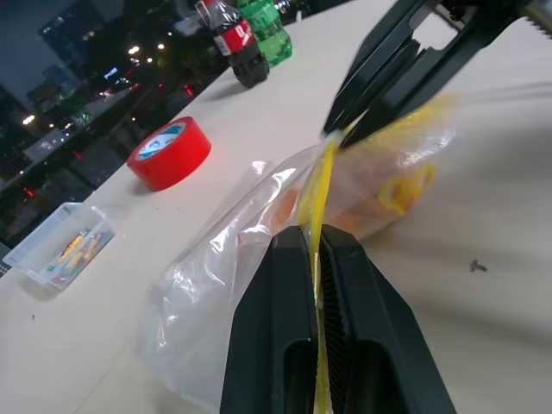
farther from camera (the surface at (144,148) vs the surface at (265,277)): the surface at (144,148)
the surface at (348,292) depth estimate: 0.06 m
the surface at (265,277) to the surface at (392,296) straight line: 0.03 m
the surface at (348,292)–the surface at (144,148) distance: 0.45 m
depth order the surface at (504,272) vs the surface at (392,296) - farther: the surface at (504,272)
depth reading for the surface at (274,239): 0.08 m
